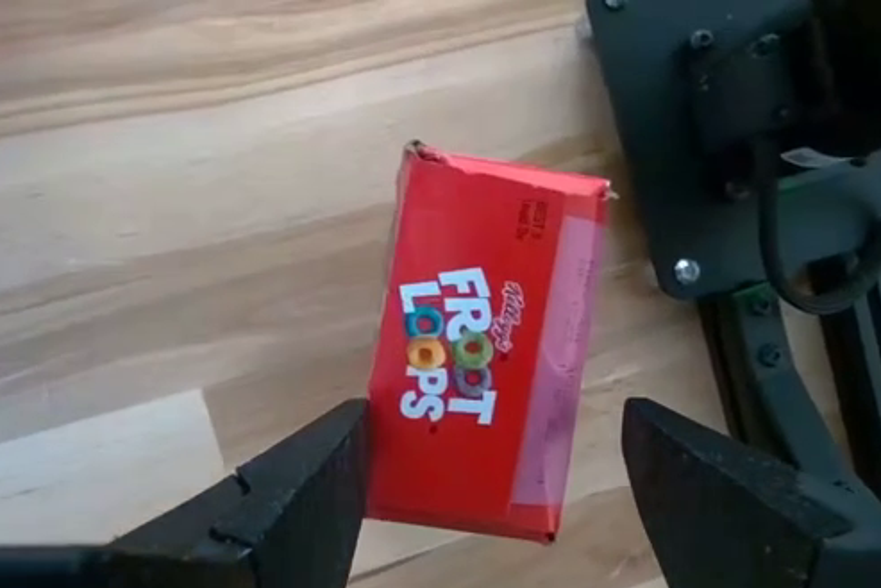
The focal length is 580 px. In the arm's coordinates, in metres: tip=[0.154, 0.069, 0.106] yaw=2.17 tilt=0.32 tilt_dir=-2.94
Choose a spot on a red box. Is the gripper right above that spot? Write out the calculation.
Red box: pixel (483, 338)
Spot straight below the gripper: (505, 420)
Gap right in the image: about -0.005 m
Gap up in the image: about 0.016 m
Image right, in the arm's axes = (cos(yaw), sin(yaw)) = (cos(2.17), sin(2.17)) = (-0.564, 0.826)
Image up, in the arm's axes = (-sin(yaw), cos(yaw)) = (-0.826, -0.564)
Move = gap right * image right + gap up * image up = -0.005 * (-0.564, 0.826) + 0.016 * (-0.826, -0.564) = (-0.010, -0.013) m
Target = tip + move = (0.154, 0.069) + (-0.010, -0.013) = (0.144, 0.056) m
Distance to move = sqrt((-0.010)^2 + (-0.013)^2) = 0.016 m
Lined up (within 0.02 m)? 0.016 < 0.02, so yes
